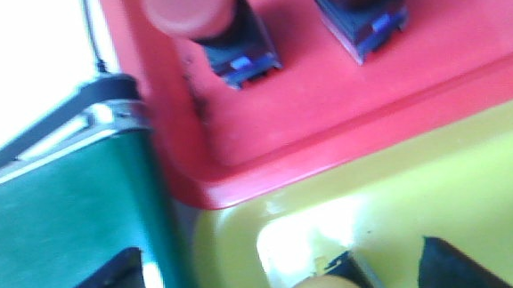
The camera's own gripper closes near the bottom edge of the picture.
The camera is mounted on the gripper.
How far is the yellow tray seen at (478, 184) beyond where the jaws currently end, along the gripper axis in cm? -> Something like 9.7 centimeters.
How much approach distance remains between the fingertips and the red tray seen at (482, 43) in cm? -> 12.8 centimeters or so.
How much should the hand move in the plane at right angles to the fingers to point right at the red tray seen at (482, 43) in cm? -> The move is 9.7 centimeters right and 4.7 centimeters up.
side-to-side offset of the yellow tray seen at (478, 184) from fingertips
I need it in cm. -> Close to 9.2 centimeters right.
